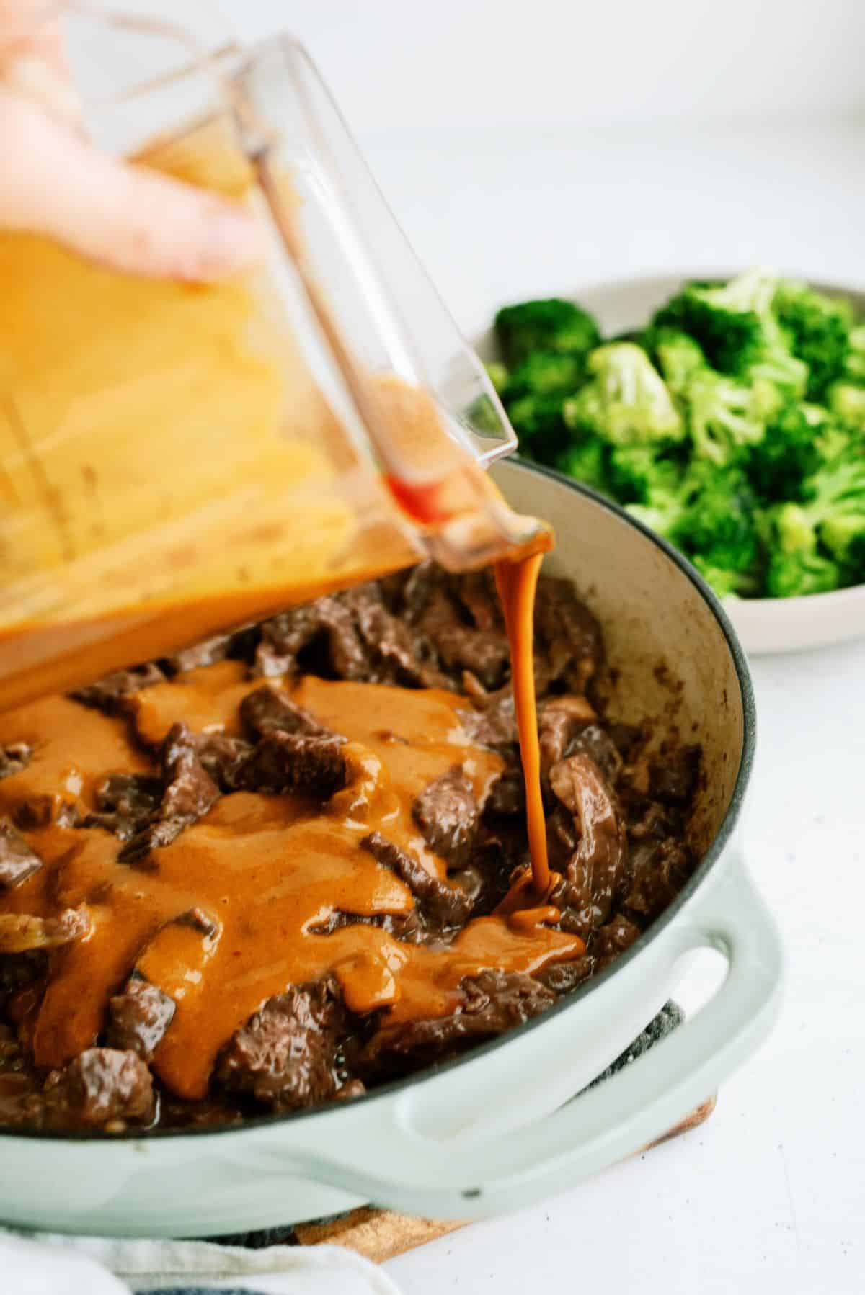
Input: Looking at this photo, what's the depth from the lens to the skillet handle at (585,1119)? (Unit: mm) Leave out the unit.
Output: 554
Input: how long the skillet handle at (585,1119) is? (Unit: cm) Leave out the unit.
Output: 13.1
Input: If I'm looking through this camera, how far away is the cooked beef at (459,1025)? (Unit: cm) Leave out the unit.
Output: 62.8
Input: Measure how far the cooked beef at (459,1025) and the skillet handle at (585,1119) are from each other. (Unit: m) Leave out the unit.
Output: 0.083
